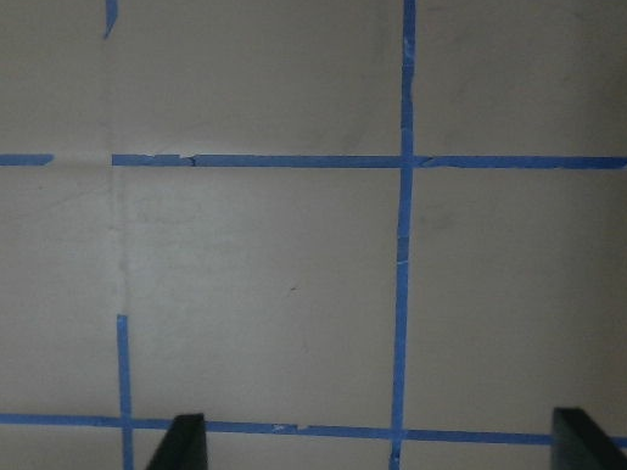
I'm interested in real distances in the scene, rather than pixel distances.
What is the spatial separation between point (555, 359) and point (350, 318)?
17.7cm

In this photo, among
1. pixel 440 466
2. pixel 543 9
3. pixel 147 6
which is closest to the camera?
pixel 543 9

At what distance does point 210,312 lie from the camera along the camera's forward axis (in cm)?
50.1

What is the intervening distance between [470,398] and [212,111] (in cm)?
32.9

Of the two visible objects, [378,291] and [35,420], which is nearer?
[378,291]

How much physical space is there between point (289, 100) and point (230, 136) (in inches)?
2.27

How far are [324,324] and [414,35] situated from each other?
25.1 centimetres

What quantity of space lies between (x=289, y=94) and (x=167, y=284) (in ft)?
0.640

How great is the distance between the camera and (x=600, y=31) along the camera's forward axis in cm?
42.8

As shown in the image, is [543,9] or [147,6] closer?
[543,9]

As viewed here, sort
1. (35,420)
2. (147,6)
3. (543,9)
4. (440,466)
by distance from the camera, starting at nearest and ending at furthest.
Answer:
(543,9), (147,6), (440,466), (35,420)

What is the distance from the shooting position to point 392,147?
460 mm

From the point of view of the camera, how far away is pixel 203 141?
476 mm

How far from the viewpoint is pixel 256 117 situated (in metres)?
0.468

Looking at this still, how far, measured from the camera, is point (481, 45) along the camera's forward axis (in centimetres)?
43.9

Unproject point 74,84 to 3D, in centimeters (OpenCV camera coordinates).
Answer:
(-20.0, -12.6, 47.9)

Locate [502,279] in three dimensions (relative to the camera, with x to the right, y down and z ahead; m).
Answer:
(0.157, 0.037, 0.469)

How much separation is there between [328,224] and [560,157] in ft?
0.642

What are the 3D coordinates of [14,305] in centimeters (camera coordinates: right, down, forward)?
(-26.9, 6.3, 51.9)

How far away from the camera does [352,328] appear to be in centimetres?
49.0

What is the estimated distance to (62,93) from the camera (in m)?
0.481

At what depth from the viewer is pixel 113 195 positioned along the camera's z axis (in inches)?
19.36
